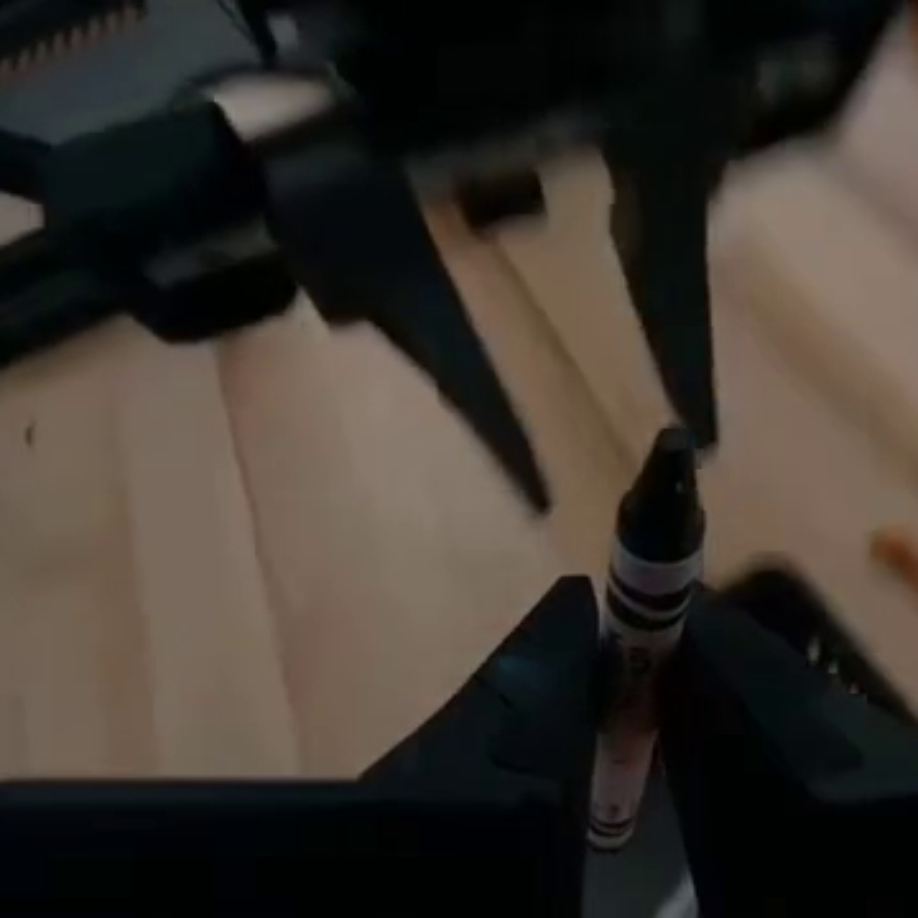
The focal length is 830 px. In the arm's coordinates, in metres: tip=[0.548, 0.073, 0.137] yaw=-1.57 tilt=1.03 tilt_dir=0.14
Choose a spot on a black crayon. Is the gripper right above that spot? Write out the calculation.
Black crayon: pixel (648, 592)
Going straight down, the gripper lands at: (716, 847)
Gap right in the image ≈ 0.005 m, ignoring height (the point only appears left of the landing spot because of the viewpoint)
Gap up in the image ≈ -0.012 m, ignoring height (the point only appears above the landing spot because of the viewpoint)
Image right, in the arm's axes = (cos(yaw), sin(yaw)) = (cos(-1.57), sin(-1.57)) = (0.001, -1.000)
Image up, in the arm's axes = (-sin(yaw), cos(yaw)) = (1.000, 0.001)
Move = gap right × image right + gap up × image up = 0.005 × (0.001, -1.000) + (-0.012) × (1.000, 0.001) = (-0.012, -0.005) m
Target = tip + move = (0.548, 0.073) + (-0.012, -0.005) = (0.536, 0.068) m
Distance to move = √((-0.012)² + (-0.005)²) = 0.013 m
Lined up (within 0.02 m)? 0.013 < 0.02, so yes
